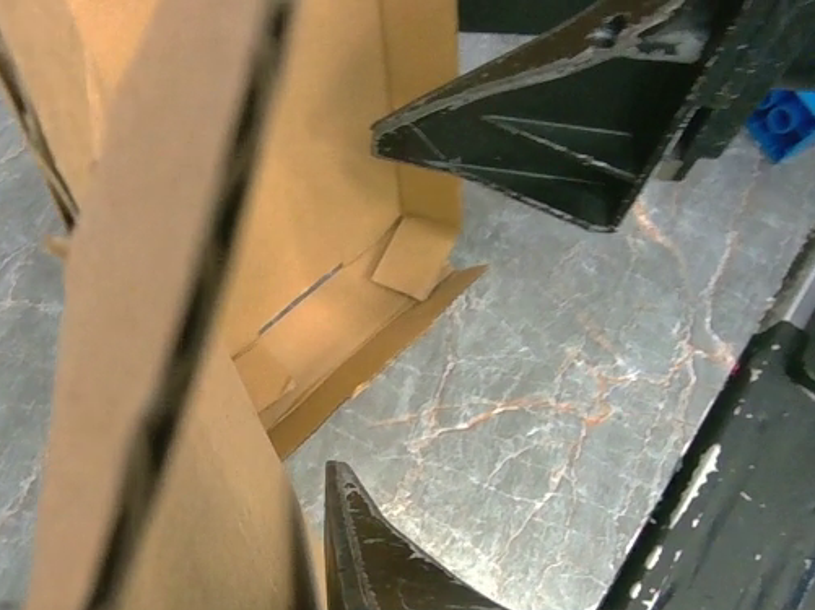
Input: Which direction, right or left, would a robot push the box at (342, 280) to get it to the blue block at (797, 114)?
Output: right
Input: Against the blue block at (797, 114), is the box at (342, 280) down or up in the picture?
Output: down
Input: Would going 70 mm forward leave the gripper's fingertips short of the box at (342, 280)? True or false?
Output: True
